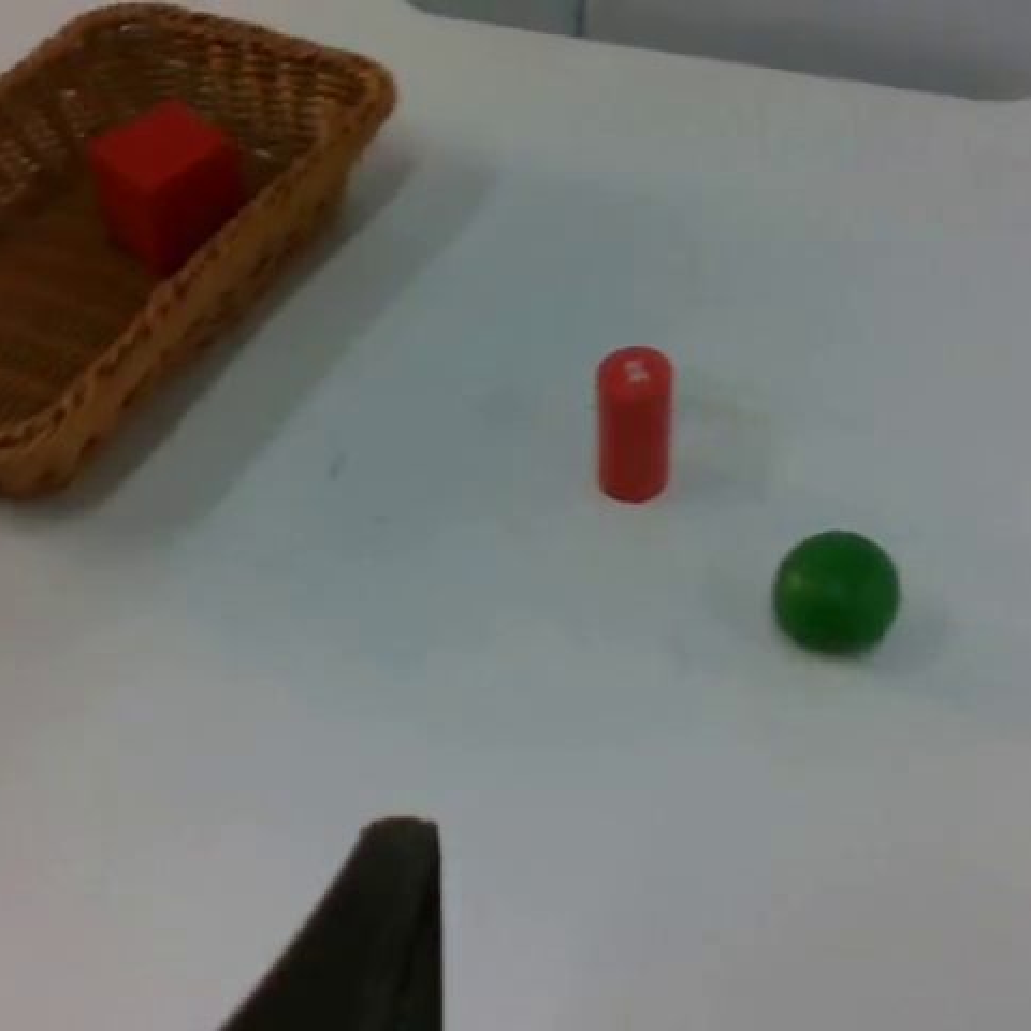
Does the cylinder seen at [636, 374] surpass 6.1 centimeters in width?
no
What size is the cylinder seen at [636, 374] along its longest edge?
6 centimeters.
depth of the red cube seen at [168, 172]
It's 58 centimeters away.
